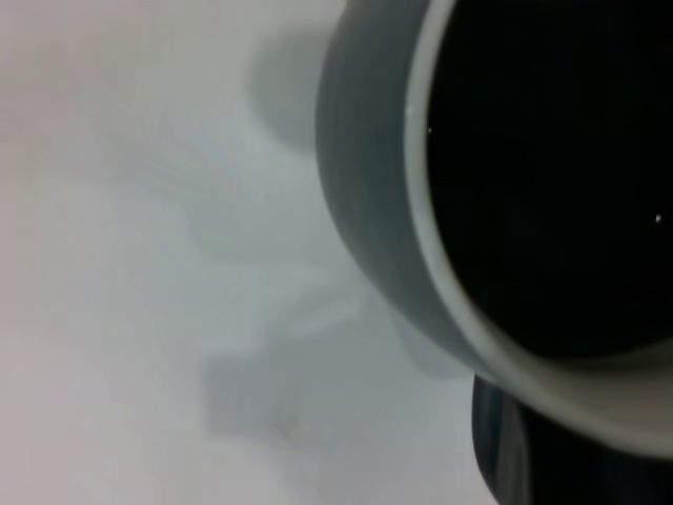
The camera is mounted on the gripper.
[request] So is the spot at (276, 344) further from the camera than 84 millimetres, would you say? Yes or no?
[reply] yes
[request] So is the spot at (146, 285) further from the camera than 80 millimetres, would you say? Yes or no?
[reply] yes
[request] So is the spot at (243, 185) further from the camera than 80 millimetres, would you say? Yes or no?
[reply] yes
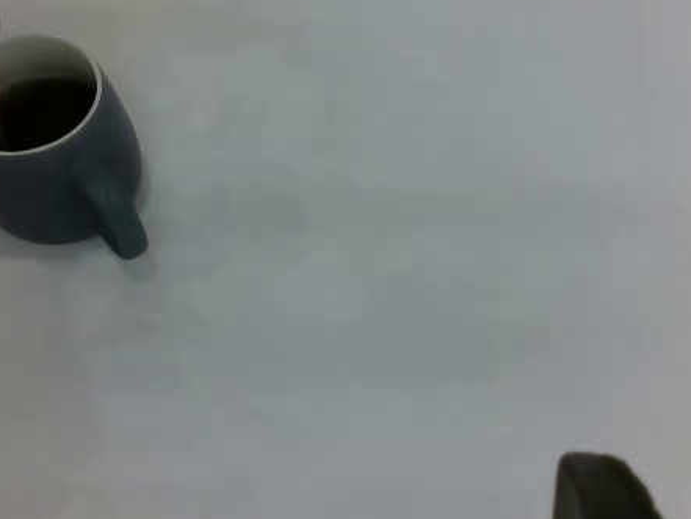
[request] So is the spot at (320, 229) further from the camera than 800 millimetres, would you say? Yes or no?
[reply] no
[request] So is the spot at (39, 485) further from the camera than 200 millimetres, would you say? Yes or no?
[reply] yes
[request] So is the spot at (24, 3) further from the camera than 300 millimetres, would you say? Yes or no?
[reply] yes
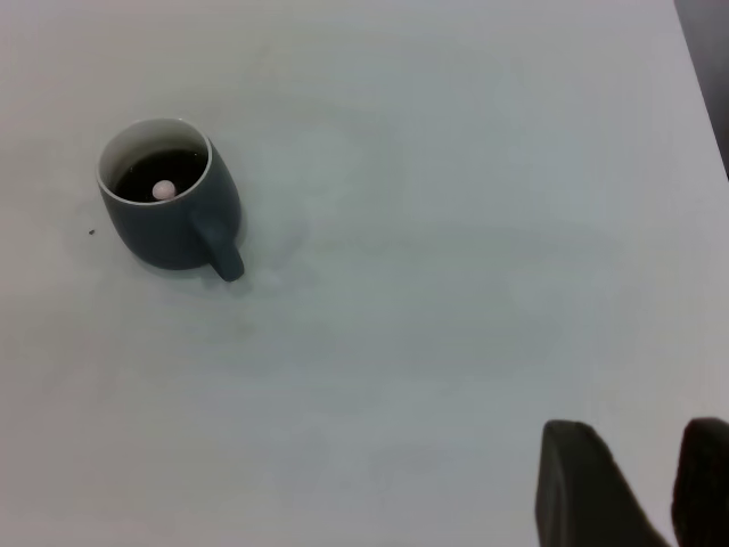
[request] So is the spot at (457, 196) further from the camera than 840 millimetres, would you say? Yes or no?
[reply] no
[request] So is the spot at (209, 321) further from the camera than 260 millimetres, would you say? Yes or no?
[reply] yes
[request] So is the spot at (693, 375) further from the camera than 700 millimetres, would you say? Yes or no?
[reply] no
